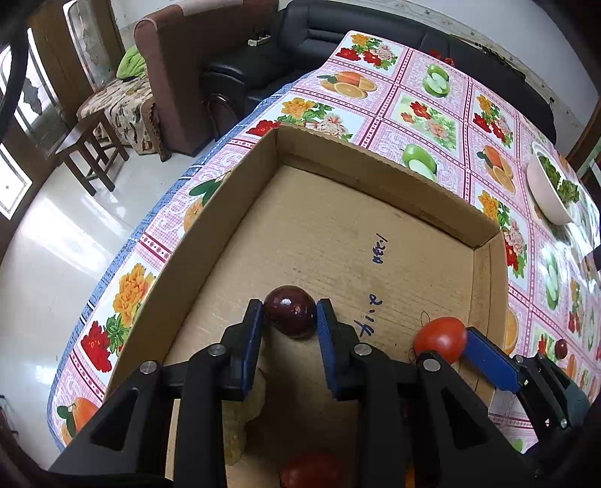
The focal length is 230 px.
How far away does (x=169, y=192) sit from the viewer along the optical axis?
183 mm

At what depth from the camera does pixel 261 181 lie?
6.62 inches

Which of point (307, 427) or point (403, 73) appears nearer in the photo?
point (307, 427)

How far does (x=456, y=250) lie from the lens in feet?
0.51

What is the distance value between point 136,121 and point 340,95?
1.42 m

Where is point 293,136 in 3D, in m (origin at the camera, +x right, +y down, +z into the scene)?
(0.004, -0.081, 0.158)

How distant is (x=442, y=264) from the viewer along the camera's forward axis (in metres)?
0.15

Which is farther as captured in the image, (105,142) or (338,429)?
(105,142)

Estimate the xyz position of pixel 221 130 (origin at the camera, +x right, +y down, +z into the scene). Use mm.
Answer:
(-386, -666, 1173)

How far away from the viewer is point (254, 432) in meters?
0.10

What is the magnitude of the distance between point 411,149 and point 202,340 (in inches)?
10.01

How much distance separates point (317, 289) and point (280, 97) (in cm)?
23.0

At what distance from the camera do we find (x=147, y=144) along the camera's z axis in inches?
48.06

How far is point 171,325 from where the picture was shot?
4.68 inches

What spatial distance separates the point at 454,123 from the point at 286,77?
1049 mm

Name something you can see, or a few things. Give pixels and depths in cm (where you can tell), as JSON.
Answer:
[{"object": "cardboard box", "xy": [376, 176], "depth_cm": 15.7}, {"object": "dark red plum", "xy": [290, 316], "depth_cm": 11.1}, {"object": "red fruit", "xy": [316, 469]}]

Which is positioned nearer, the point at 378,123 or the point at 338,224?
the point at 338,224

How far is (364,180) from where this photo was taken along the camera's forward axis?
165 mm
